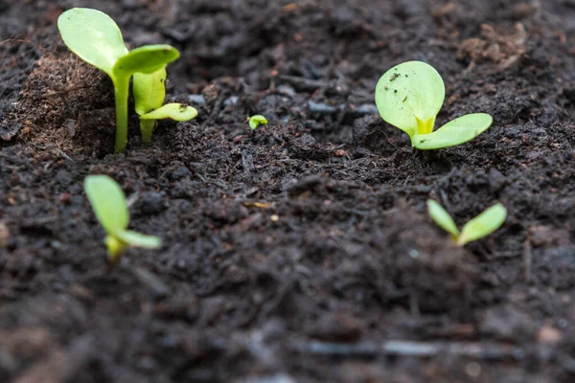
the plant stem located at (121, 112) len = 2.3 centimetres
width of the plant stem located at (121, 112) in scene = 0.3 centimetres
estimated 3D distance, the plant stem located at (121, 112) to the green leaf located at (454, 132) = 10.1 centimetres
